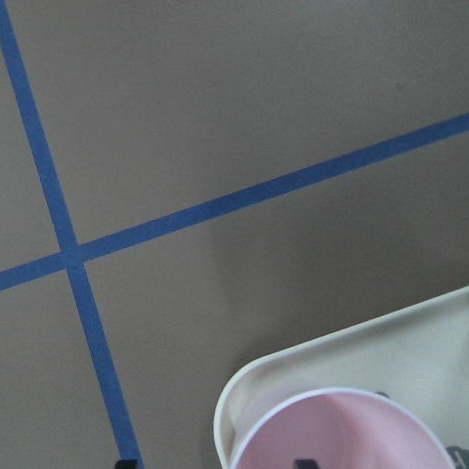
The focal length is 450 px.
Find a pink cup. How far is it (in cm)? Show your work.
Location: (341, 427)
Edges: (236, 428), (428, 428)
Size in pixels = 428 − 236 = 192 px
Physical size ≈ 9.6 cm
Depth = focal length × physical size ÷ size in pixels = 450 × 9.6 ÷ 192 = 22.5 cm
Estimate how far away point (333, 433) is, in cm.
22.8
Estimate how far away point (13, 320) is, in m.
0.245
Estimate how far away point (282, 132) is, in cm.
25.6
